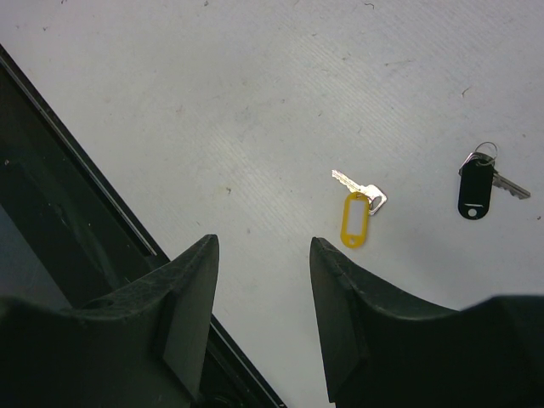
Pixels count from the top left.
<question>Tell me whether the black-tagged key @ column 477, row 172 is left or right of the small metal key @ column 369, row 190 in the image.</question>
<answer>right</answer>
<question>Against the long yellow tag, is the black-tagged key @ column 477, row 172 positioned right or left in this shot?</question>
<answer>right</answer>
<question>Does the long yellow tag measure over 4.7 cm across? True or false?</question>
<answer>false</answer>
